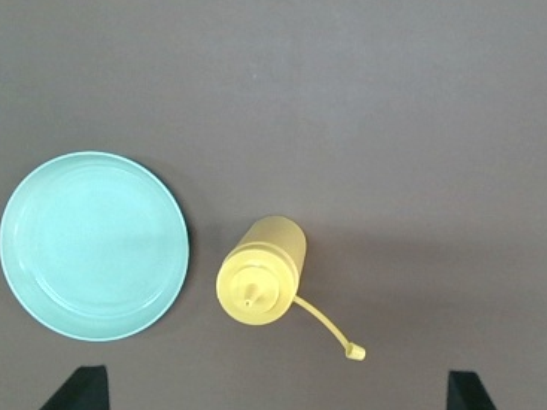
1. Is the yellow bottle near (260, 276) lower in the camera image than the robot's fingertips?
no
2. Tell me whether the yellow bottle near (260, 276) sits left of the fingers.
yes
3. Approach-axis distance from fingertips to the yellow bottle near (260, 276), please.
about 27.3 cm
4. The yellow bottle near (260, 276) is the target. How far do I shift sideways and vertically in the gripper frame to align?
3.3 cm left, 4.9 cm down
